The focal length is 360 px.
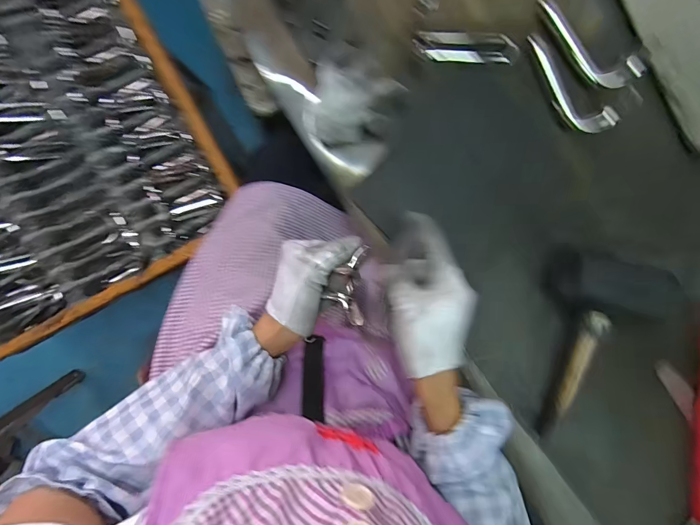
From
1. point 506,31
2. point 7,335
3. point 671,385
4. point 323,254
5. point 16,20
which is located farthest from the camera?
point 7,335

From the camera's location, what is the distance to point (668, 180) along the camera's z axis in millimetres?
439

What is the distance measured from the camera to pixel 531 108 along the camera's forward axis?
0.404 m

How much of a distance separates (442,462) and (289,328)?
0.578 ft

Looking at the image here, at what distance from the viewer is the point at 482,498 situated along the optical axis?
0.315 m

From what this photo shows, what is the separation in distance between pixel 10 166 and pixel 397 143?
68.7 centimetres

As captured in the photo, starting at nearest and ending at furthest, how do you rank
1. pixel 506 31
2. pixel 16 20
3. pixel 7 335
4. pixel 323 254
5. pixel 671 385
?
pixel 323 254 → pixel 506 31 → pixel 671 385 → pixel 16 20 → pixel 7 335

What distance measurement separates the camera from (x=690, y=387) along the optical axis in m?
0.463

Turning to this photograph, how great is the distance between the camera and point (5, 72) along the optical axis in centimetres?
61.4

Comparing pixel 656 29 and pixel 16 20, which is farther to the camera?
pixel 16 20

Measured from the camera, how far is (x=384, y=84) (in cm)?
34.7

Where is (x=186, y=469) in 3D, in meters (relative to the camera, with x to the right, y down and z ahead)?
(-0.101, 0.128, 0.219)

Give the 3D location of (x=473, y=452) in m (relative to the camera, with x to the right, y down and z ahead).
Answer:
(0.105, 0.160, 0.300)

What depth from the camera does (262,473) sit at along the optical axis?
22.7 centimetres

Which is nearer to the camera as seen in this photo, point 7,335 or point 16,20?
point 16,20

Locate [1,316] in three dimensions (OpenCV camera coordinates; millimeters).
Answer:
(-634, 98, 646)

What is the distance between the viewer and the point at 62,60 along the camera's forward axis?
0.607m

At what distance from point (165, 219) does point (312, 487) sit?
0.570m

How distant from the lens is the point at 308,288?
1.030 feet

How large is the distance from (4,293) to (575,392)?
3.053 ft

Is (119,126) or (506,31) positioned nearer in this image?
(506,31)

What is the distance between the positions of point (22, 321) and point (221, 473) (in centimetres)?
69.3

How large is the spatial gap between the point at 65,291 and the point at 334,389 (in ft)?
1.859
